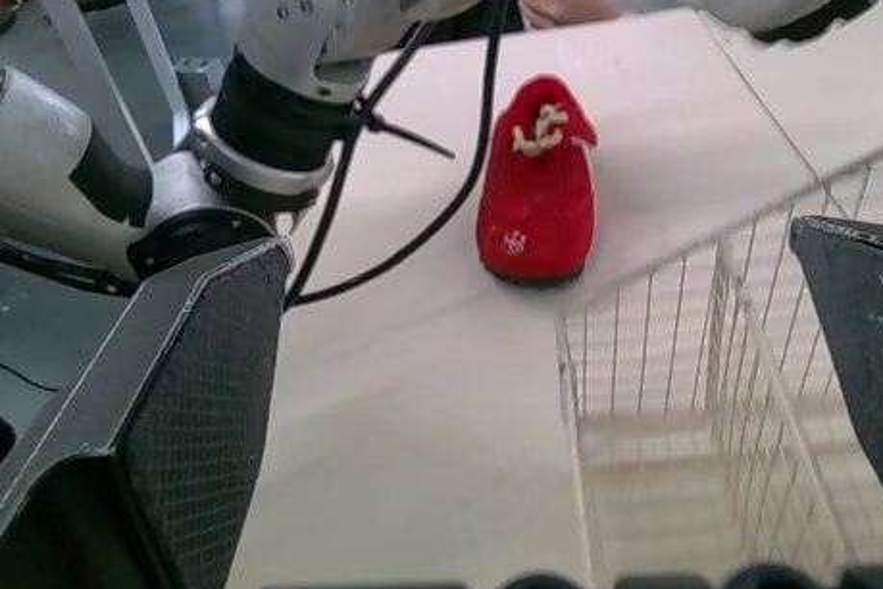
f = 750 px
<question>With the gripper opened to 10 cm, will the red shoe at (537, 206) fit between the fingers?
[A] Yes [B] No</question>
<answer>[A]</answer>
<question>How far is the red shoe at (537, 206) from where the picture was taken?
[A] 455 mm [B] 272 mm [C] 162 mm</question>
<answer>[A]</answer>
